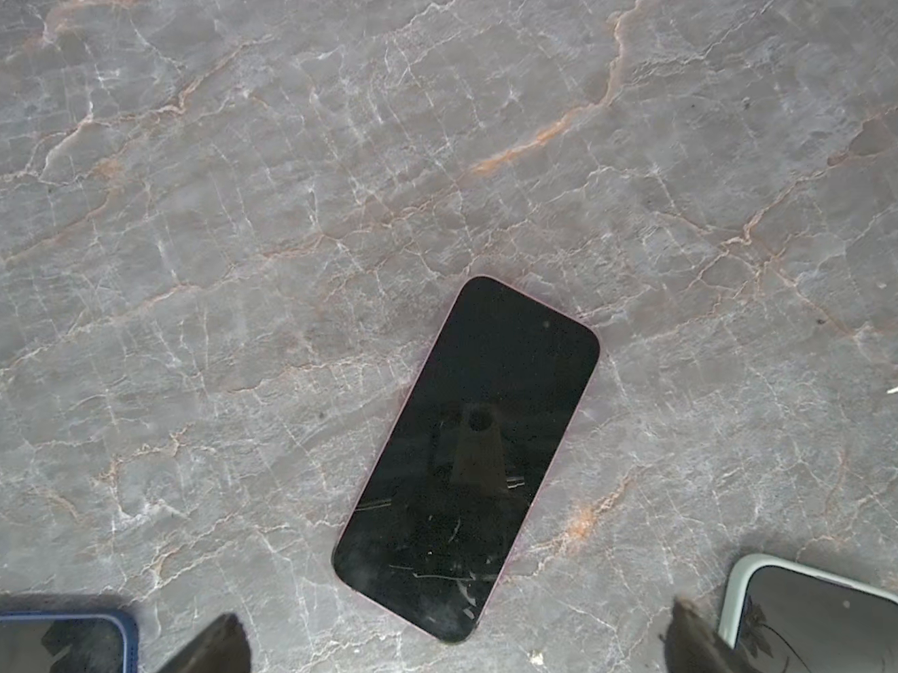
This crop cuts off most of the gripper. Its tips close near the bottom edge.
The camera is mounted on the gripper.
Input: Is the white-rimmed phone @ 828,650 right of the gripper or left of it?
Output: right
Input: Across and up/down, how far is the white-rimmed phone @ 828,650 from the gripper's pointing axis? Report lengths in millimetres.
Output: right: 160 mm, down: 97 mm
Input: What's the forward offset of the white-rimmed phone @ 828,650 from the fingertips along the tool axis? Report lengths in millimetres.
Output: 62 mm
